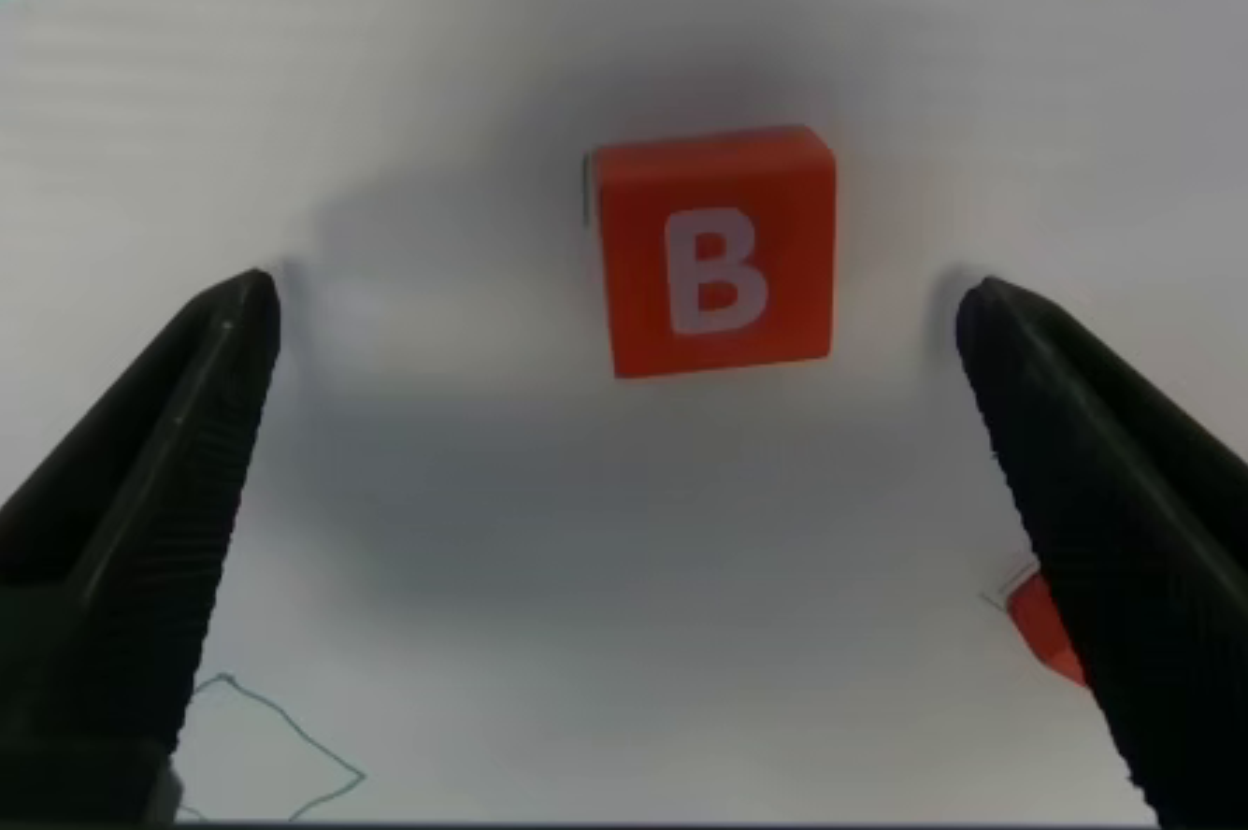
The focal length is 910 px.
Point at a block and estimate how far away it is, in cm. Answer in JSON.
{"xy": [716, 203], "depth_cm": 11.3}
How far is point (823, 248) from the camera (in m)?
0.116
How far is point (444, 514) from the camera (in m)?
0.156
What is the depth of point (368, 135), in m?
0.126
